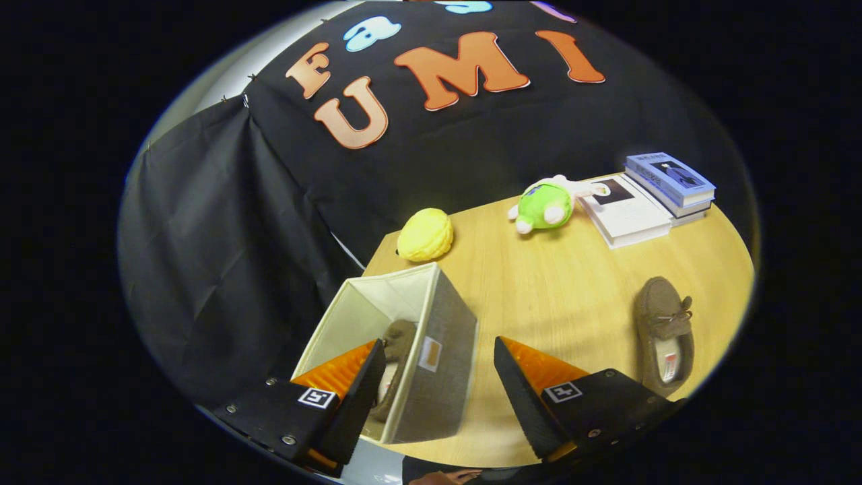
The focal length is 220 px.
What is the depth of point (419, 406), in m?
0.155
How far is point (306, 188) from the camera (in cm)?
88.5
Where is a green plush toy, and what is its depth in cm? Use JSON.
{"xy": [546, 205], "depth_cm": 39.7}
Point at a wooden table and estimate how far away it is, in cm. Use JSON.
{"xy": [559, 283], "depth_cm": 34.7}
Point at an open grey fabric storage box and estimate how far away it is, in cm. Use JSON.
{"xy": [441, 351], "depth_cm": 22.1}
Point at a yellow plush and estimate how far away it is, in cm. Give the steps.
Position in the image: (425, 234)
Edges: (398, 236), (454, 236)
Size in pixels = 454 - 398 = 56 px
True size ≈ 14.3 cm
Distance from the camera = focal length × true size / size in pixels = 220 × 14.3 / 56 = 56.2 cm
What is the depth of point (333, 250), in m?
0.983
